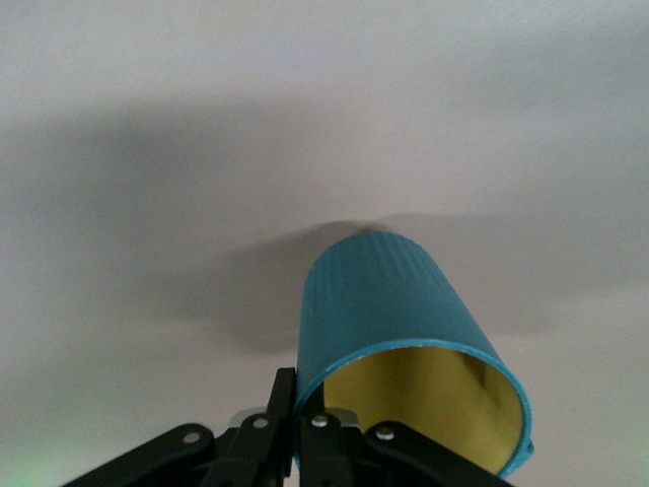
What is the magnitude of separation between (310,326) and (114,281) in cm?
16.6

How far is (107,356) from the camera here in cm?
28.2

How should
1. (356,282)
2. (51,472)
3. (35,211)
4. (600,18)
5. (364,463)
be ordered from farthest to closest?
(51,472), (35,211), (600,18), (356,282), (364,463)

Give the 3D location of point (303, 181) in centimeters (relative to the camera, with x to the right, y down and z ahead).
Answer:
(-1.3, -3.6, 22.1)

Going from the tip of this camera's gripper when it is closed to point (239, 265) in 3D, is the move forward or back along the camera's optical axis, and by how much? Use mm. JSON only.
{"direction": "forward", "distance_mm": 80}

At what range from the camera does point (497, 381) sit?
0.146m

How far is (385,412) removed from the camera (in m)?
0.181

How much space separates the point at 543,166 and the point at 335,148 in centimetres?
11.3

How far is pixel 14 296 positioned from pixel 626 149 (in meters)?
0.381

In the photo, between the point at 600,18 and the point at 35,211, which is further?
the point at 35,211

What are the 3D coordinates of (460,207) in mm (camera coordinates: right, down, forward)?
(76, -21, 224)

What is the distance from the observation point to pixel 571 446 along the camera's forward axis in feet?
1.010

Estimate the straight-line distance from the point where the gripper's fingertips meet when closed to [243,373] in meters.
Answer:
0.135

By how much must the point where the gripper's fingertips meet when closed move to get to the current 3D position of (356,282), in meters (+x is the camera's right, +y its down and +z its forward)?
(0.022, -0.045, -0.011)

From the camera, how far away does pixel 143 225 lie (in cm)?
23.2

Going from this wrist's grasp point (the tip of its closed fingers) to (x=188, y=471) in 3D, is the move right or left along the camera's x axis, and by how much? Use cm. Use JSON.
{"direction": "left", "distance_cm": 2.6}

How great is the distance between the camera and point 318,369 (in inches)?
4.87

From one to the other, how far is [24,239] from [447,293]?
0.250m

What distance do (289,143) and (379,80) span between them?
0.056 metres

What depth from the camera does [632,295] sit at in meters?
0.245

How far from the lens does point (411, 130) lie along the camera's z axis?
0.676 feet

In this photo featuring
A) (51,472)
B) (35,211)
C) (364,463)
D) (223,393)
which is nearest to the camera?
(364,463)

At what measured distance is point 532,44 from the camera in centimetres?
18.5

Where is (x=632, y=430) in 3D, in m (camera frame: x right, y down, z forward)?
(0.232, 0.141, 0.296)

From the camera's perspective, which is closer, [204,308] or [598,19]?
[598,19]

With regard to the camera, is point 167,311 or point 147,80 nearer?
point 147,80

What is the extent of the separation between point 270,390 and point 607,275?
23.9 cm
